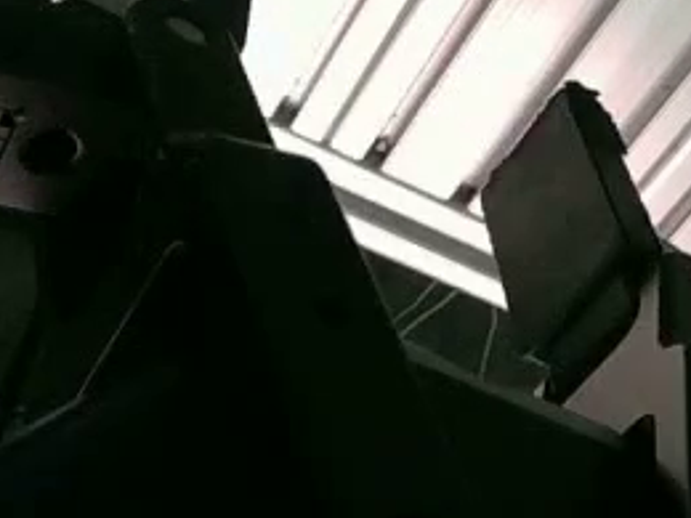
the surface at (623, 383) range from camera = 11.2 cm
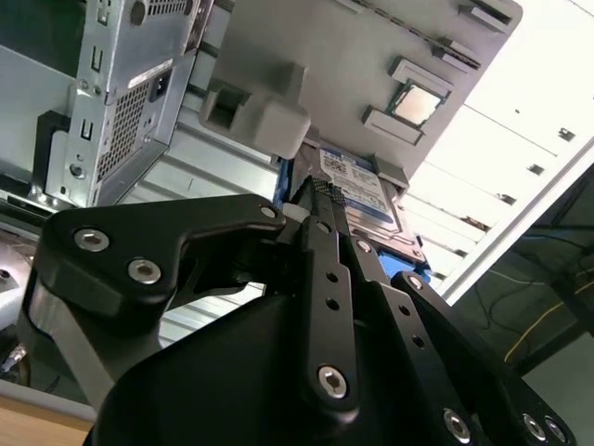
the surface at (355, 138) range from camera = 35.5 cm
